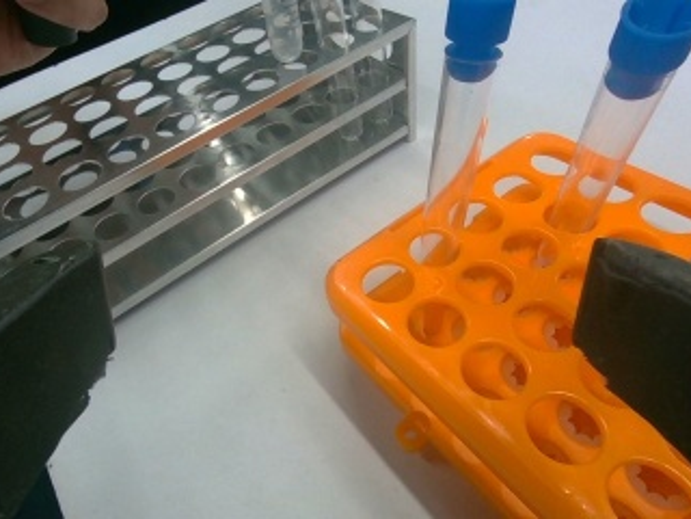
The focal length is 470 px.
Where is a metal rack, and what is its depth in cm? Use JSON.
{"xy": [165, 156], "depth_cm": 19.7}
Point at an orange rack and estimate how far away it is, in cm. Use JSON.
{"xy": [456, 318], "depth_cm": 15.0}
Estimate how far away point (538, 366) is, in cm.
13.2
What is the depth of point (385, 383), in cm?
16.8
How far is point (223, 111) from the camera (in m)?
0.21
